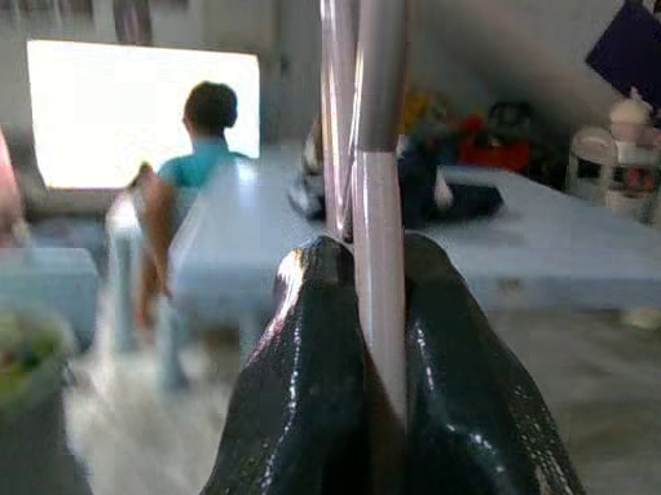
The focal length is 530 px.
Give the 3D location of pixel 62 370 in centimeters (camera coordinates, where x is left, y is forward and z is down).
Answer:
(32.5, 63.3, 14.8)

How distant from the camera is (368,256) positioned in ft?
0.232

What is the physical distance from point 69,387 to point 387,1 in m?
0.709

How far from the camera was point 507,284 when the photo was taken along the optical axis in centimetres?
55.3

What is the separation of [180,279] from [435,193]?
376mm

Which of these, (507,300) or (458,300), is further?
(507,300)

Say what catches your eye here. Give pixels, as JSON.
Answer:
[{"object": "pink hanger", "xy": [374, 111]}]

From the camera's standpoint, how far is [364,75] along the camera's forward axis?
71 mm

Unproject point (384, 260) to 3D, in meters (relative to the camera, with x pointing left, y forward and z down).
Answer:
(-0.007, 0.070, 0.002)

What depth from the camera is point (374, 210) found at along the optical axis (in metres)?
0.072

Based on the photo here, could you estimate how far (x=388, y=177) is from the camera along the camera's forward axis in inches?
2.92

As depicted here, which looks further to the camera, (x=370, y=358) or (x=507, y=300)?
(x=507, y=300)

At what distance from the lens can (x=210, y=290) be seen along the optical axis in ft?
1.771

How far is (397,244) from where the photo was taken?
0.235 feet

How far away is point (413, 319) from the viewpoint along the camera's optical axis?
0.222ft

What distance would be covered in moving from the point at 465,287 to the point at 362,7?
0.041 m
